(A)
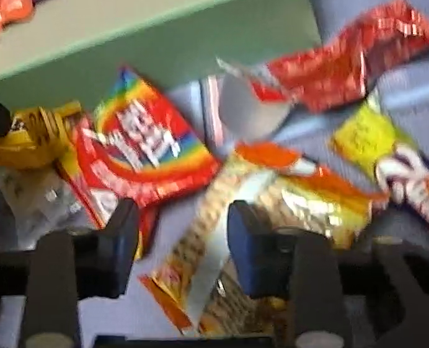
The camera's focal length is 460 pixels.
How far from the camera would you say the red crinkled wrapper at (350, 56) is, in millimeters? 217 mm
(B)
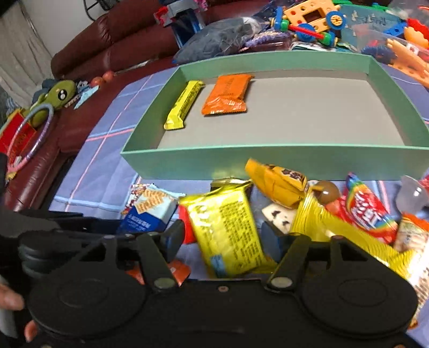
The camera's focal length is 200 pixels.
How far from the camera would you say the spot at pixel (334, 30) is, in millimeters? 442 mm
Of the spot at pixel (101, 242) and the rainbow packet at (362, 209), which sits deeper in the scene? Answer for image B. the rainbow packet at (362, 209)
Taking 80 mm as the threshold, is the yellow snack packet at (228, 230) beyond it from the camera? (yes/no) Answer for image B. yes
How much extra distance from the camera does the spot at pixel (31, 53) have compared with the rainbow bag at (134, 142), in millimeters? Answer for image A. 89 mm
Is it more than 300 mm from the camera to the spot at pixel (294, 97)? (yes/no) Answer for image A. no
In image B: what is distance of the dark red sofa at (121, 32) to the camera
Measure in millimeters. 909 mm
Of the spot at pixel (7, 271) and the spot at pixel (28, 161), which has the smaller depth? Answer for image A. the spot at pixel (7, 271)
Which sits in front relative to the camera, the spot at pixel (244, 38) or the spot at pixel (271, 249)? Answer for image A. the spot at pixel (271, 249)
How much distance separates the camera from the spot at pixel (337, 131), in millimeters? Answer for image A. 204 mm
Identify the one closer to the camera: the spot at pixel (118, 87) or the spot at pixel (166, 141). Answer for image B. the spot at pixel (166, 141)
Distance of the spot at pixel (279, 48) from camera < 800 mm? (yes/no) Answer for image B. yes
